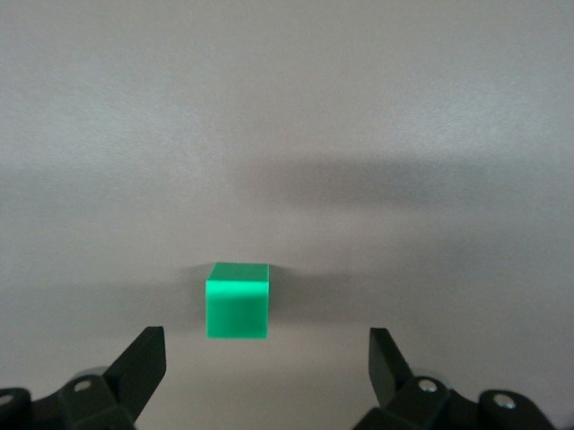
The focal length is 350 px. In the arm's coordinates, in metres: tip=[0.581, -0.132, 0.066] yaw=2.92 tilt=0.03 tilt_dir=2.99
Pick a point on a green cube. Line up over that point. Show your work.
Green cube: at (238, 300)
Spot straight below the gripper: (269, 328)
Gap right in the image ≈ -0.016 m
Gap up in the image ≈ 0.016 m
Image right, in the arm's axes = (cos(yaw), sin(yaw)) = (cos(2.92), sin(2.92)) = (-0.976, 0.220)
Image up, in the arm's axes = (-sin(yaw), cos(yaw)) = (-0.220, -0.976)
Move = gap right × image right + gap up × image up = -0.016 × (-0.976, 0.220) + 0.016 × (-0.220, -0.976) = (0.012, -0.019) m
New position = tip + move = (0.581, -0.132) + (0.012, -0.019) = (0.593, -0.151) m
Length of the move = √(0.012² + (-0.019)²) = 0.022 m
Lined up before the move (within 0.02 m)? 0.022 ≥ 0.02, so no
